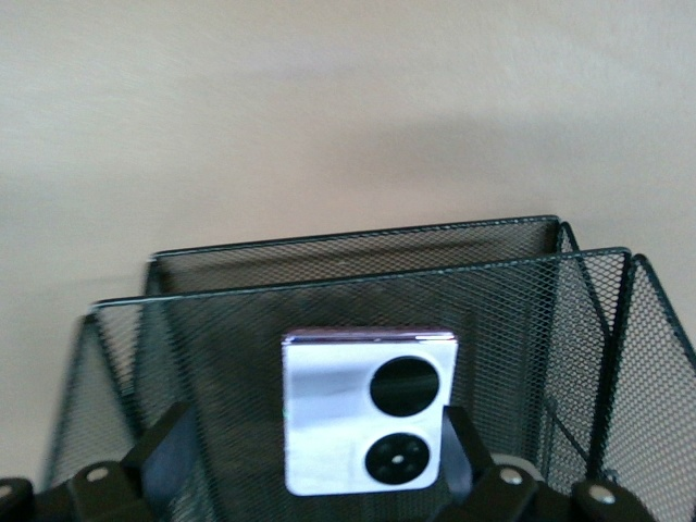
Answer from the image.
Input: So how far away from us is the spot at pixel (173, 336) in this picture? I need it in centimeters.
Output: 25.1
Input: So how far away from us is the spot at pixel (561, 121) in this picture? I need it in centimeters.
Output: 23.5
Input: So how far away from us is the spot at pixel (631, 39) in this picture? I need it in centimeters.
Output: 22.4
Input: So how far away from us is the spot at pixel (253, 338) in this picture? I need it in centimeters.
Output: 25.7
